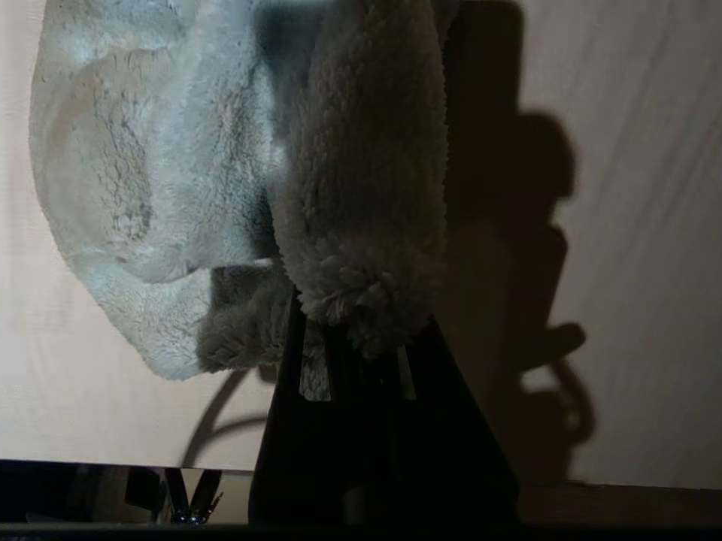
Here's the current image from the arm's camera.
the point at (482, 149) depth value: 6.8in
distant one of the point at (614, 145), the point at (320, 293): the point at (614, 145)
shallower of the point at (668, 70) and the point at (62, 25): the point at (62, 25)
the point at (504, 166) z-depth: 7.0in
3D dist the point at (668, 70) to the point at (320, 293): 6.0in
